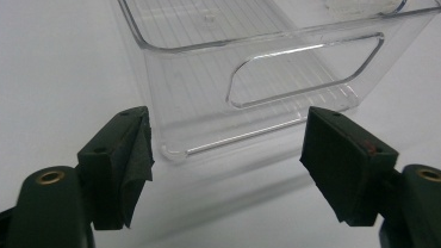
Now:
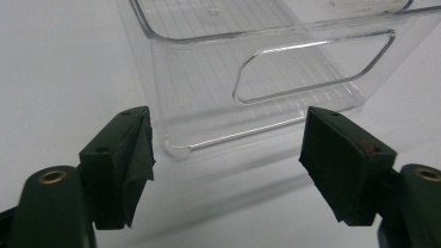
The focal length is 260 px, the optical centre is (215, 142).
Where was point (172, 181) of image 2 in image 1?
[170, 185]
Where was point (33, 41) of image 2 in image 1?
[34, 51]
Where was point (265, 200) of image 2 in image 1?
[261, 202]
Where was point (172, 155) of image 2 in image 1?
[169, 160]
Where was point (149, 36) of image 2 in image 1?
[142, 46]
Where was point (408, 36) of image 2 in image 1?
[397, 38]
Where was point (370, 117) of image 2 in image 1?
[365, 118]
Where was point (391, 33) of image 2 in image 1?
[380, 37]
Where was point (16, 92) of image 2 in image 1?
[17, 101]
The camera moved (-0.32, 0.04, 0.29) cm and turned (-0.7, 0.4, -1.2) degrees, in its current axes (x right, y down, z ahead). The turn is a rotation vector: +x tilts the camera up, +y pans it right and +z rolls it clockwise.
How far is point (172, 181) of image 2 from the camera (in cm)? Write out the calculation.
Same point in image 1: (170, 185)
Lens distortion: small
Without the rotation = (170, 185) rotated by (0.7, -0.4, 1.2) degrees = (167, 181)
Disparity in x = 167 − 172 = -5 px, too small to triangulate
Depth by eye ≈ 14.5 cm
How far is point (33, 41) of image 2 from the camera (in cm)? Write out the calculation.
Same point in image 1: (34, 51)
Lens distortion: small
Without the rotation = (34, 51) rotated by (0.7, -0.4, 1.2) degrees = (32, 43)
Disparity in y = 43 − 41 = 2 px, too small to triangulate
Depth by eye ≈ 19.0 cm
